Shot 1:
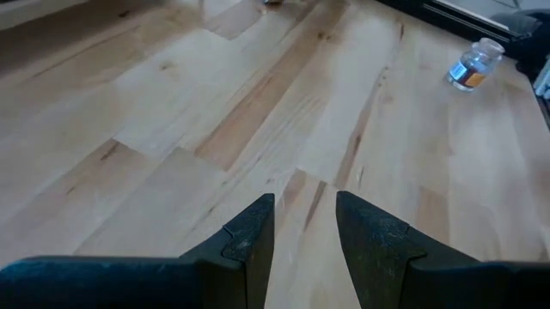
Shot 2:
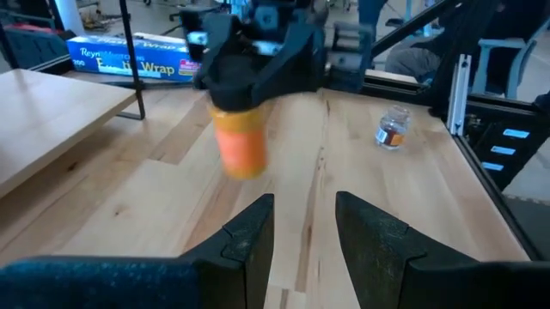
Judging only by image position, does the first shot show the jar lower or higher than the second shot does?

Higher.

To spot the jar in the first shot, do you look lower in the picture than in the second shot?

No.

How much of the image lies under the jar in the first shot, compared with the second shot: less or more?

More.

